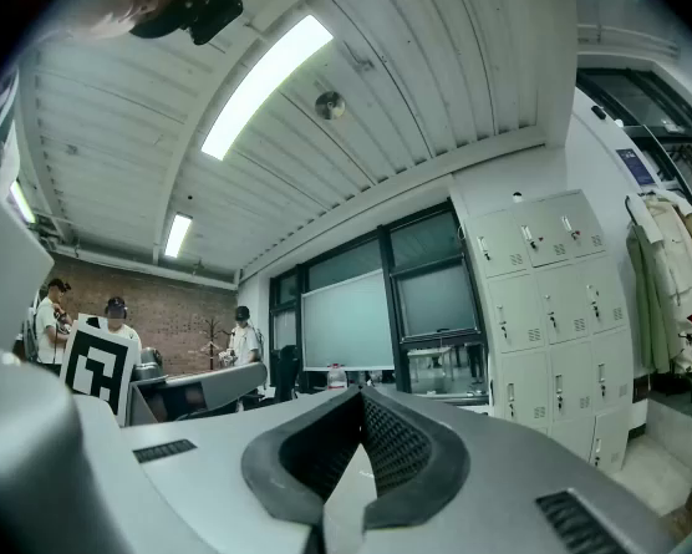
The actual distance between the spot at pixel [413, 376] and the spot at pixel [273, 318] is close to 2.68 m.
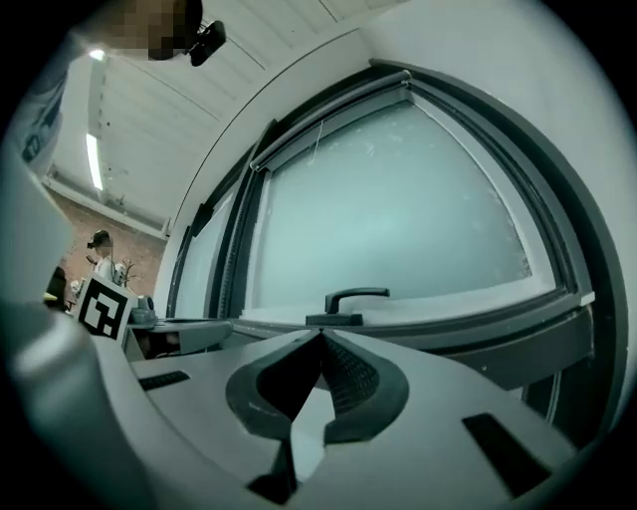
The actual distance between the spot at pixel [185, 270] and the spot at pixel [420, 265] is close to 2.17 m.
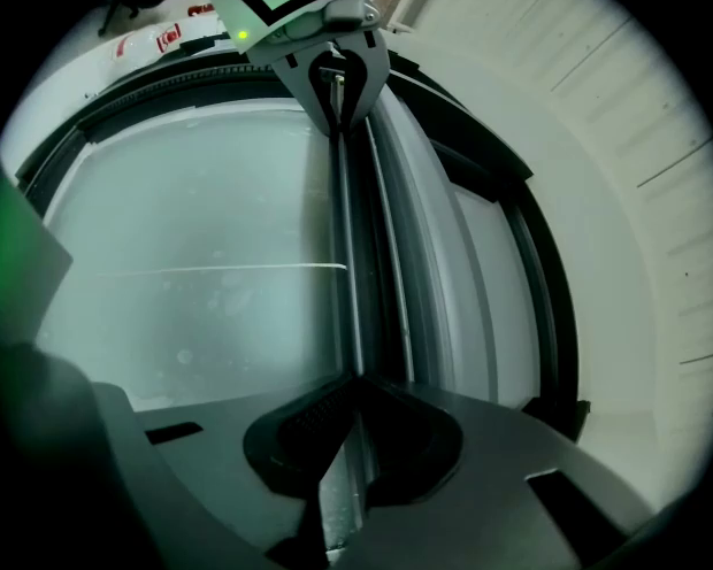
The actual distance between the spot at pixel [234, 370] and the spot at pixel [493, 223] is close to 0.74 m.
